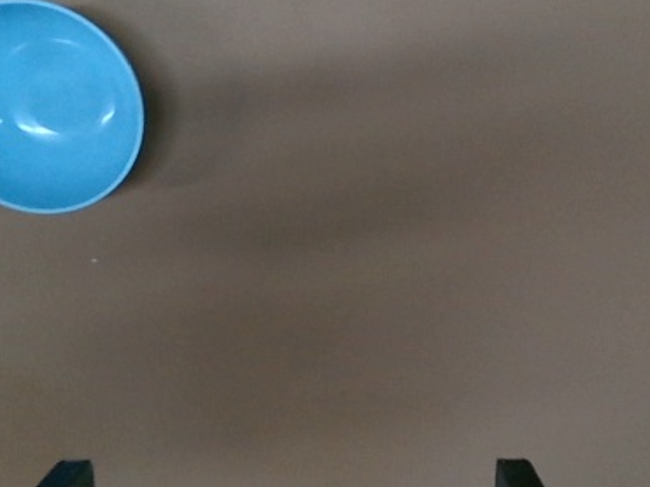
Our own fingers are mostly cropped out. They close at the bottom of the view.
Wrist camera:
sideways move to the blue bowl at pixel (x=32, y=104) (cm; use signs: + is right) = -20
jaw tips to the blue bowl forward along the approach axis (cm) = 31
